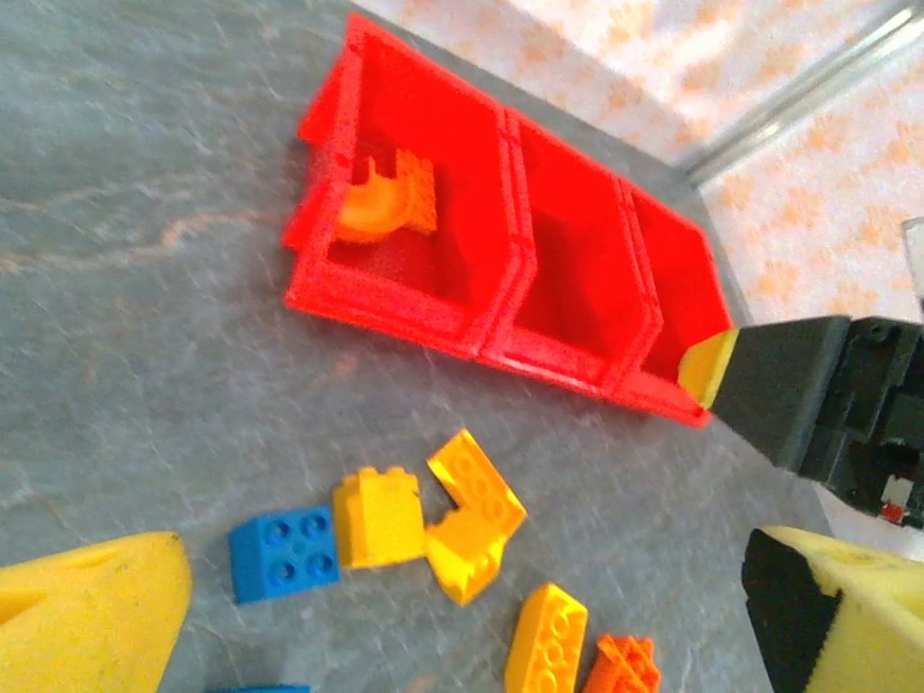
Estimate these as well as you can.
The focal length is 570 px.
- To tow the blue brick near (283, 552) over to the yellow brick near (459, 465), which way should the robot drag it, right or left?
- Right.
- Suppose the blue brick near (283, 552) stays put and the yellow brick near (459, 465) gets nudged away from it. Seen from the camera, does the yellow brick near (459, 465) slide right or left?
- Right.
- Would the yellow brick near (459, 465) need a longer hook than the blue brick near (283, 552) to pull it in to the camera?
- Yes.
